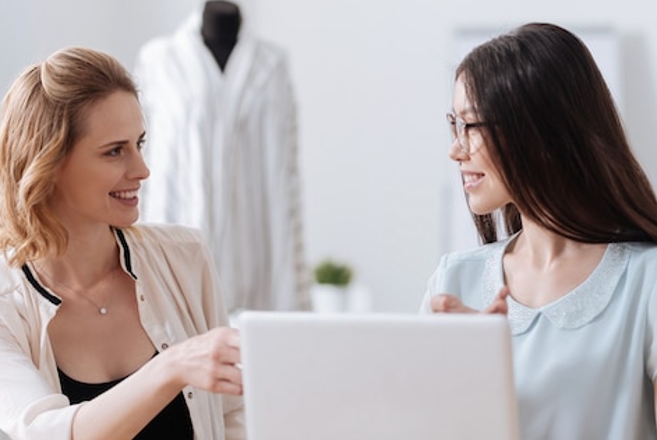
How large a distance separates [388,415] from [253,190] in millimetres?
2658

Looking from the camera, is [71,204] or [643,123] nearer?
[71,204]

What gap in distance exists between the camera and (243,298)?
13.2 feet

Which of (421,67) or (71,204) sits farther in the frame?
(421,67)

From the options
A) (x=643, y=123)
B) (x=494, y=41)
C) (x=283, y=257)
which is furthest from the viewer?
(x=643, y=123)

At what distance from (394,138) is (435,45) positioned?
0.44 metres

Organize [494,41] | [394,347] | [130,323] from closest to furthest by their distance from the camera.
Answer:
[394,347]
[494,41]
[130,323]

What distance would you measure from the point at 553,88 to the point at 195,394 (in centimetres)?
87

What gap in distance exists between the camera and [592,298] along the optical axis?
196 cm

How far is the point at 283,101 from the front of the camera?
4.13m

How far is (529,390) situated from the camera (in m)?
1.94

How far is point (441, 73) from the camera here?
5.49 metres

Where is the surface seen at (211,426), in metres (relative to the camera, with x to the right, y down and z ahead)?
(-0.22, 0.38, 2.32)

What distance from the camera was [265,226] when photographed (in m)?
4.13

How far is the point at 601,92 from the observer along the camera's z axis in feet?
6.37

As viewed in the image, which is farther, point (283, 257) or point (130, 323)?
point (283, 257)

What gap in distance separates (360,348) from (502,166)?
21.9 inches

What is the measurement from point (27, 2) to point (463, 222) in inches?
80.0

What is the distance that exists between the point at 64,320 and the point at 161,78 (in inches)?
74.5

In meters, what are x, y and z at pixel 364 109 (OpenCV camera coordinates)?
(0.16, -0.49, 5.66)

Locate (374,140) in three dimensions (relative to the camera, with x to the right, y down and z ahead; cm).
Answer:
(20, -35, 564)

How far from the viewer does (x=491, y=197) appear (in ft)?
6.58

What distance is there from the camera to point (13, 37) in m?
5.31
